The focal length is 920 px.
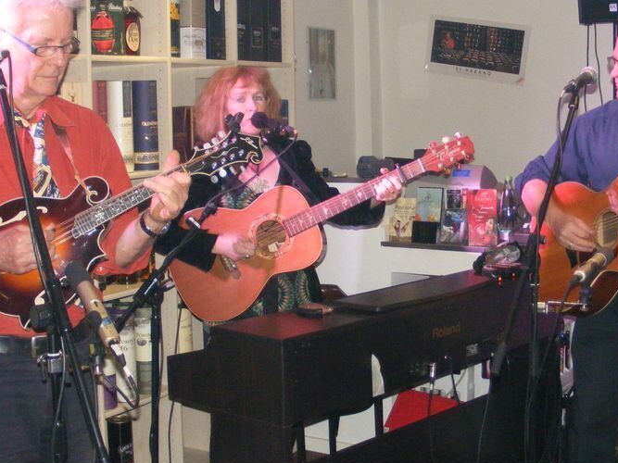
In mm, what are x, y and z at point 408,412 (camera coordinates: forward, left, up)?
(3286, -352, -643)

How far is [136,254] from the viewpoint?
196cm

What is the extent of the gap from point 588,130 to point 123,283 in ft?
5.39

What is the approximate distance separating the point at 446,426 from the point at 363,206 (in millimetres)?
741

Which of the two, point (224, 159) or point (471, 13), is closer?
point (224, 159)

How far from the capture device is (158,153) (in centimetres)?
319

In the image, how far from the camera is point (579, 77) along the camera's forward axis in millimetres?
2252

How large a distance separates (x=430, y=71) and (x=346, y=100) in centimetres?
62

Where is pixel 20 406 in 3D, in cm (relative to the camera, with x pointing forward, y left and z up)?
(185, 58, -35)

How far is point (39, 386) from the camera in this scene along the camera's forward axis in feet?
6.09

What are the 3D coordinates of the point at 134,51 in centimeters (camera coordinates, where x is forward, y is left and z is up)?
(317, 60, 62)

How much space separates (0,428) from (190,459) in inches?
76.5

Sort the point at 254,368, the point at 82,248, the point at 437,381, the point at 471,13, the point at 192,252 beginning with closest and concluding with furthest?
the point at 82,248 < the point at 254,368 < the point at 192,252 < the point at 437,381 < the point at 471,13

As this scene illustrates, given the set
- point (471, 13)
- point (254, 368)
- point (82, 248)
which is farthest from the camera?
point (471, 13)

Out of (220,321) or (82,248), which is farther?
(220,321)

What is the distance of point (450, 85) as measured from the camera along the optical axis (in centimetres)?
598

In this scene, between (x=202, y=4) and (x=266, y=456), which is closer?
(x=266, y=456)

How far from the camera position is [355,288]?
3818mm

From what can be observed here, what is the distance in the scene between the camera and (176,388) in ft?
8.63

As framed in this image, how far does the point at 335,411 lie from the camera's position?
249 centimetres

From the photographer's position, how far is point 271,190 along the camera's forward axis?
289 centimetres

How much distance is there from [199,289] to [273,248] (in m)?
0.29

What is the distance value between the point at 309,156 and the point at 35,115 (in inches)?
48.7
